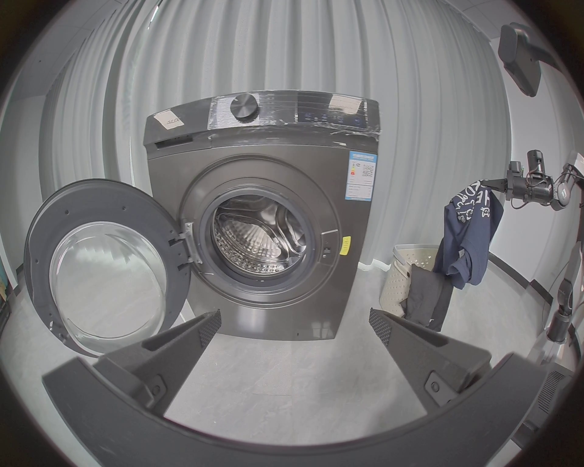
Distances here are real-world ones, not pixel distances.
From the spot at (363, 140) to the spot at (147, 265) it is 21 in.
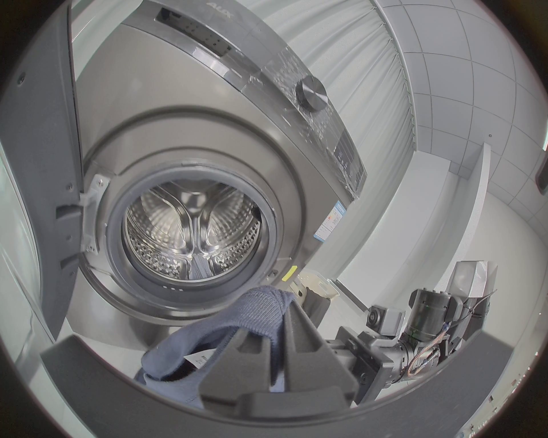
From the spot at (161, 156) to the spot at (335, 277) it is 102 in.
